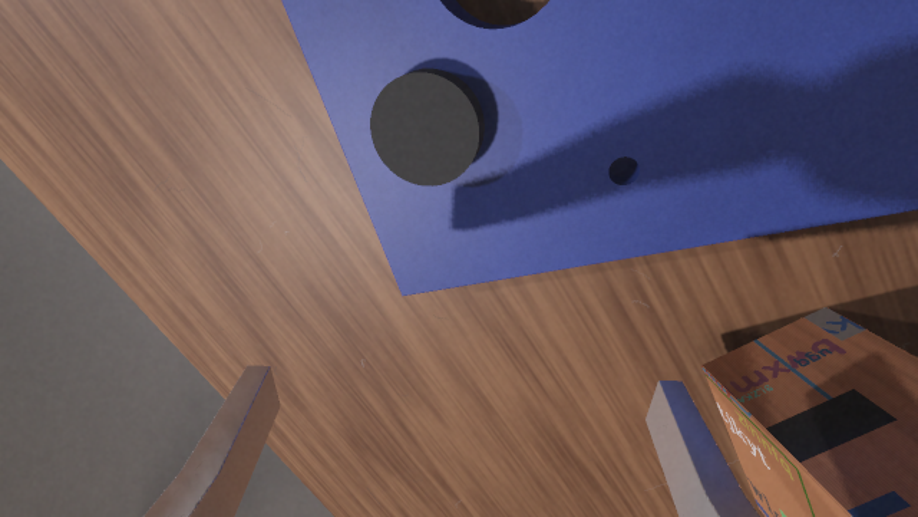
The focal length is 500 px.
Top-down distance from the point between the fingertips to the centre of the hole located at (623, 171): 2 inches
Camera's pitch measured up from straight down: 31 degrees
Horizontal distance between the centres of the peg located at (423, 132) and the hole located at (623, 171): 2 inches
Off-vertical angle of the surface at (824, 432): 0 degrees
